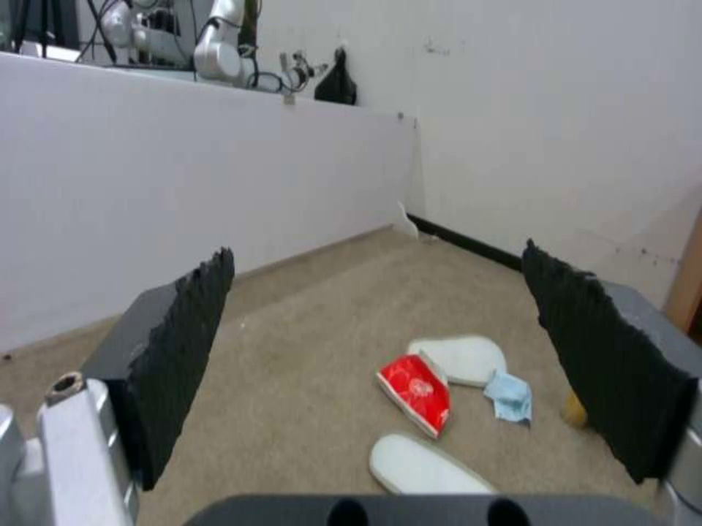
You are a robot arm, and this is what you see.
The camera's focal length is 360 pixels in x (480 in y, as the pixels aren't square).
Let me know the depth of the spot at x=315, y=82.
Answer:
206 centimeters
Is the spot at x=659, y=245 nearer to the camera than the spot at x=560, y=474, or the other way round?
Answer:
the spot at x=560, y=474
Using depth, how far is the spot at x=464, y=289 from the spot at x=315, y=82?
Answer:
131 centimeters
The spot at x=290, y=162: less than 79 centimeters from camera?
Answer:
no
